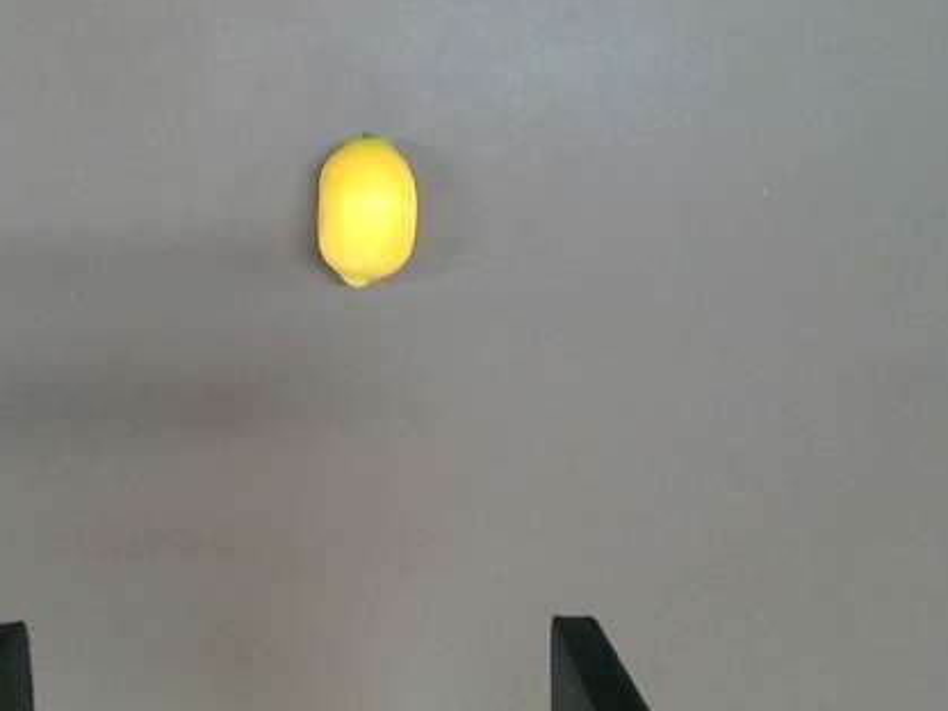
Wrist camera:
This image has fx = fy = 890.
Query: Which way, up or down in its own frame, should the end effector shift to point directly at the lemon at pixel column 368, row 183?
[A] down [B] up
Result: B
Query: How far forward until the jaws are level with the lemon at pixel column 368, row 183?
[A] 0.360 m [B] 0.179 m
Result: A
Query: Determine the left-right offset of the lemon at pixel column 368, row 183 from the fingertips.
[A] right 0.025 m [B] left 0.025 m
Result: A
